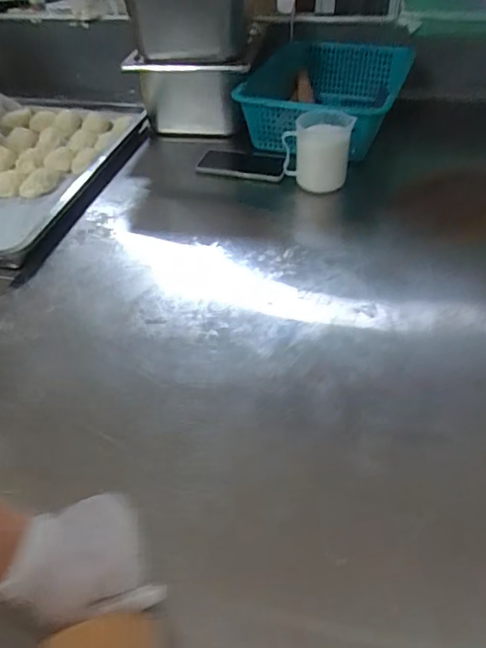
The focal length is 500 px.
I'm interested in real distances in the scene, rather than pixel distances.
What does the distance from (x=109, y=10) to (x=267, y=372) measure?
3.363 feet

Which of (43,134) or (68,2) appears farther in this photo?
(68,2)

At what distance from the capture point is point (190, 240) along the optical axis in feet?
2.620

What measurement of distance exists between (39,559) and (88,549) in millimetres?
38

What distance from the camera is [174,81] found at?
99.8 cm

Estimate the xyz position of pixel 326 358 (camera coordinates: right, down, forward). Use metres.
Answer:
(0.099, 0.041, 0.598)

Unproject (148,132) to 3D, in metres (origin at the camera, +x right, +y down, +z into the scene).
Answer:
(-0.195, -0.397, 1.041)

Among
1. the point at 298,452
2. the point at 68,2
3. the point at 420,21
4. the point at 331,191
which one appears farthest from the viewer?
the point at 68,2

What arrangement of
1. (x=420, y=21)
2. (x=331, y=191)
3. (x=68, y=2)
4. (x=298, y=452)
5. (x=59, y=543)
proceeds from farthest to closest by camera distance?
1. (x=68, y=2)
2. (x=420, y=21)
3. (x=331, y=191)
4. (x=298, y=452)
5. (x=59, y=543)

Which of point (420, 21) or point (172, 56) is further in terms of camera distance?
point (420, 21)

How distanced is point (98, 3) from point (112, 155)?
1.722ft

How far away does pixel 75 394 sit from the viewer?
590 mm

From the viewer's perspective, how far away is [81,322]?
2.194ft

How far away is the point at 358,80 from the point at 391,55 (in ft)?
0.259

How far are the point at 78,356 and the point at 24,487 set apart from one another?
0.176 metres

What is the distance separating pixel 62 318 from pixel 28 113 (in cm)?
74.2

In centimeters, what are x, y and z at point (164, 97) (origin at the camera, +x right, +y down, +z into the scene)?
(-16.8, -48.3, 107.1)

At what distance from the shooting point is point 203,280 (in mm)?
1261

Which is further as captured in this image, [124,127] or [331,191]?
[124,127]

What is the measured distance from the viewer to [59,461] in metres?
0.529

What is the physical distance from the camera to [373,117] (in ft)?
2.820

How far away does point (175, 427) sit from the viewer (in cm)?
55.4

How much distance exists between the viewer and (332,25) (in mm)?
1026
